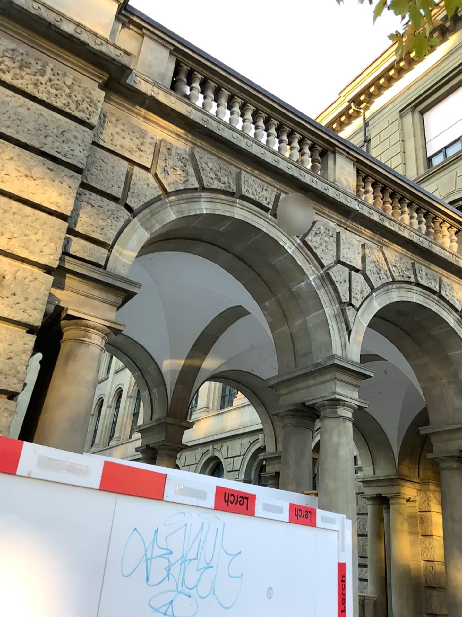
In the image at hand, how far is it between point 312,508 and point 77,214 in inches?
129

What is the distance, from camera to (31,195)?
4.13m

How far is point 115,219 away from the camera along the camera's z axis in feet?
15.8

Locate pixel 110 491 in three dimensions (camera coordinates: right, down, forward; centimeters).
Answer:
(-64, 101, 274)

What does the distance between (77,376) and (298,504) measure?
6.94 ft

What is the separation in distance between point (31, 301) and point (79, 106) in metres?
1.99

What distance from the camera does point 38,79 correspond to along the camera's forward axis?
179 inches

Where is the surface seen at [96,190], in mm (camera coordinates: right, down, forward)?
(-1224, -1020, 4684)

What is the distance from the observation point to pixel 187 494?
321 cm

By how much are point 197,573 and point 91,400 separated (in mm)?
1628

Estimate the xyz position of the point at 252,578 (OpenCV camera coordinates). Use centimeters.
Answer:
(16, 196, 364)

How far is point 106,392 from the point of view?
429 cm

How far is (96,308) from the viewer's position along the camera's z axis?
435cm

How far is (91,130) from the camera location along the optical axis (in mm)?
4762

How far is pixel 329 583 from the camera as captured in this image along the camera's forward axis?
15.1 feet

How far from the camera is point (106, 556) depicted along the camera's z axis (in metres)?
2.63

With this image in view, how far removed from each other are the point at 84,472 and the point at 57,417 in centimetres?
152
